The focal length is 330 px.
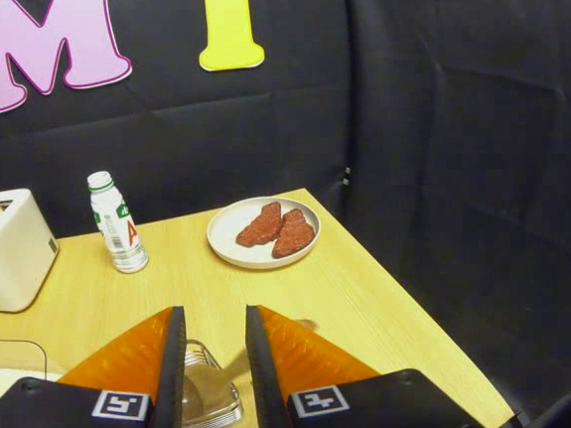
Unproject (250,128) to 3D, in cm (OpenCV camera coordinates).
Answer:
(-8.1, -23.7, 75.1)

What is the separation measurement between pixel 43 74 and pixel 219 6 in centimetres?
43.7

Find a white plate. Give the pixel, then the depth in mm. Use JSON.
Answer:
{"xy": [227, 240], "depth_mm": 575}

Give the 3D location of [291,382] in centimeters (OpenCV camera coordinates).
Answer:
(0.6, 6.1, 8.9)

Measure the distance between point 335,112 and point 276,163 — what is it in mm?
237

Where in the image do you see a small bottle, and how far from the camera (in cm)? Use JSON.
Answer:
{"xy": [118, 222], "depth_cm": 44.7}

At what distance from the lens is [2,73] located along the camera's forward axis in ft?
1.302

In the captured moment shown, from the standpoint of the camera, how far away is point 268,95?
0.729 m

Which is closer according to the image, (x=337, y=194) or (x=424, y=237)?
(x=424, y=237)

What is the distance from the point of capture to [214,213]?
2.201ft

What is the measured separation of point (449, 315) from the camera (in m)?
0.770

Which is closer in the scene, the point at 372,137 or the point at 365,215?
the point at 372,137

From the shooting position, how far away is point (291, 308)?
429mm

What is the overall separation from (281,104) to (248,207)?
32.0cm

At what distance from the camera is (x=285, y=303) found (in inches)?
17.27

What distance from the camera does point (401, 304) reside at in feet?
1.357

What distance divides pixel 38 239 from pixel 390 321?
605 millimetres

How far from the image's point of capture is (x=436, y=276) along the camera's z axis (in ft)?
2.590

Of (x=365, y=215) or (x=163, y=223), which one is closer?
(x=163, y=223)

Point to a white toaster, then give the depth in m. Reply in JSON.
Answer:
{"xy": [0, 255], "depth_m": 0.332}
